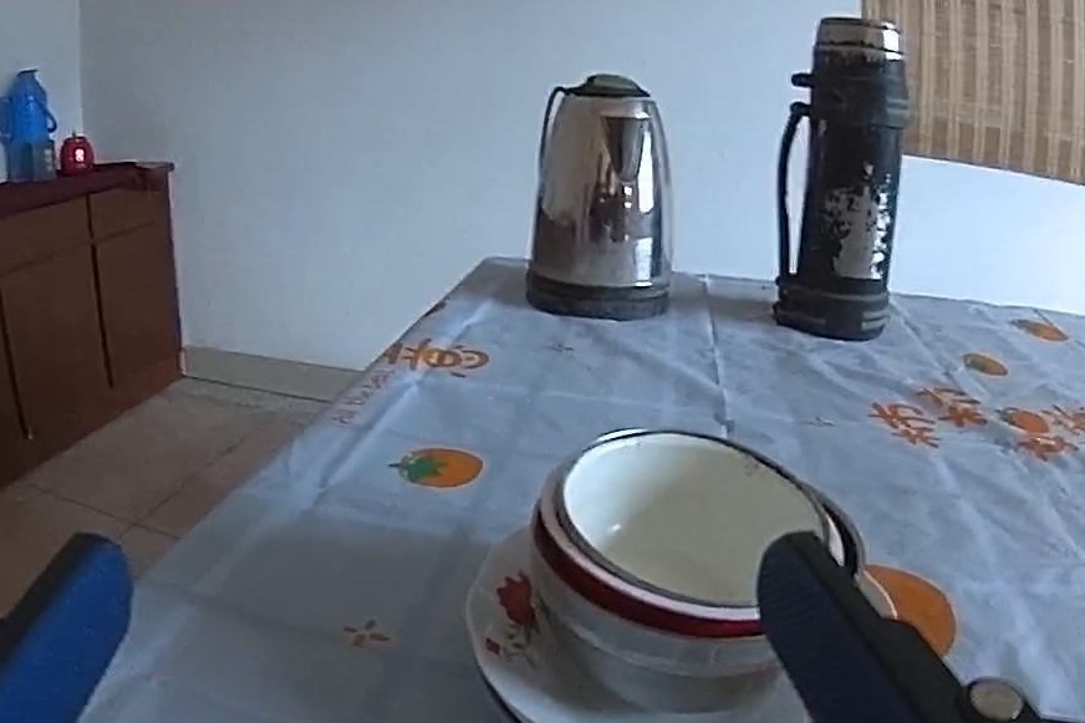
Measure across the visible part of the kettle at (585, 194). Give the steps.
Physical span ≈ 14.1 cm
Edges: (538, 192), (668, 200)
Apparent span = √((668 - 538)² + (200 - 192)²) = 130 px
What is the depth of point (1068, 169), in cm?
158.9
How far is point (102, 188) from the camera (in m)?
2.178
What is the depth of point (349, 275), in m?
2.396
